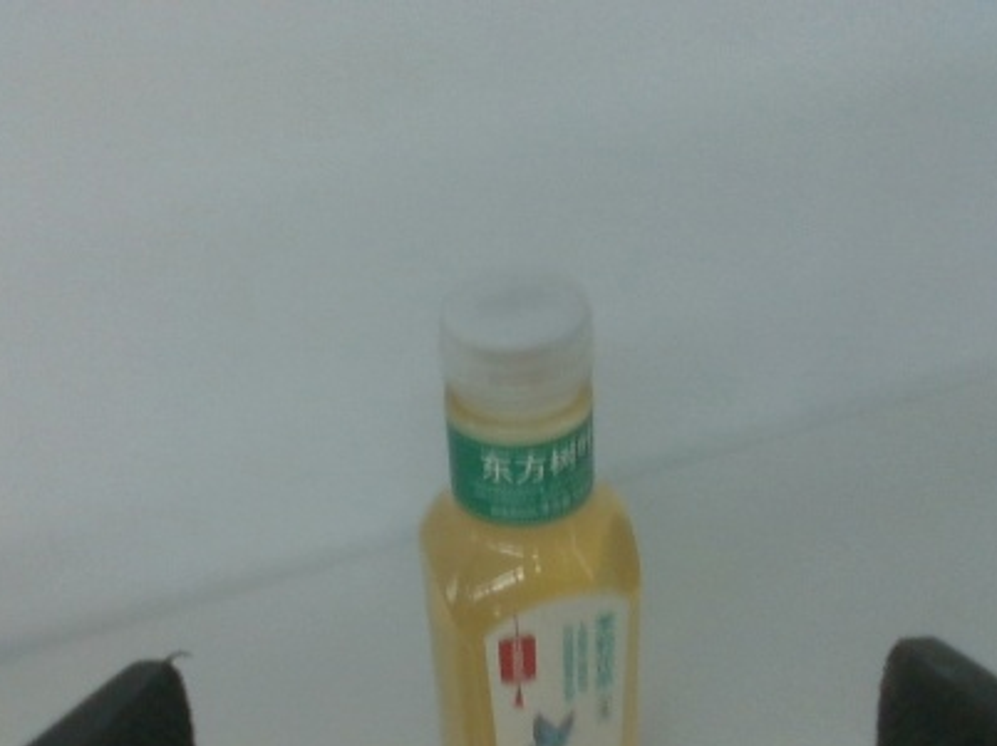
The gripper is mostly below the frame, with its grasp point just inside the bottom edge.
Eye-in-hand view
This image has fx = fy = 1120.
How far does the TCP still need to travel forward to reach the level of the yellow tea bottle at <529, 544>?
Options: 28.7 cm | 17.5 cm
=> 17.5 cm
